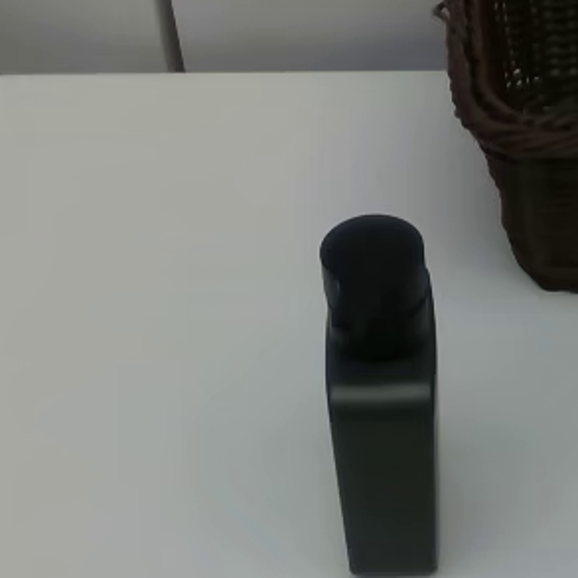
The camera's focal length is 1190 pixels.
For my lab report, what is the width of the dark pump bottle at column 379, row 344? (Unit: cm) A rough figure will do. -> Roughly 3 centimeters.
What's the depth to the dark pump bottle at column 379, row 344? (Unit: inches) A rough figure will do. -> It's about 14 inches away.
